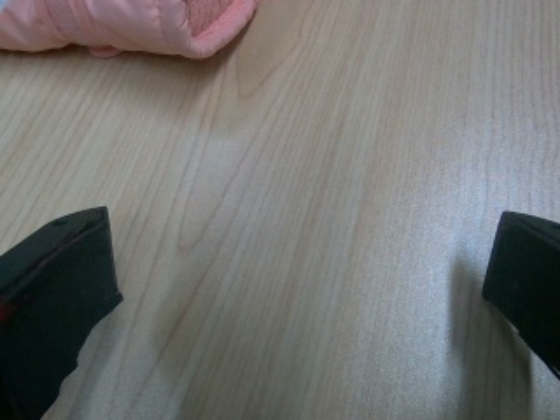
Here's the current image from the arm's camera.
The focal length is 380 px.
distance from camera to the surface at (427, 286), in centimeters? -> 10 cm.
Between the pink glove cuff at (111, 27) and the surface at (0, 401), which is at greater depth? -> The pink glove cuff at (111, 27).
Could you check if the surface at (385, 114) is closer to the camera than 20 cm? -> Yes.
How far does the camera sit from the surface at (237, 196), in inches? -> 5 in.
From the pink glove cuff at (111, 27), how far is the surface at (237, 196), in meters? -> 0.08 m.
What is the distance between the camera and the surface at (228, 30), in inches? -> 5 in.
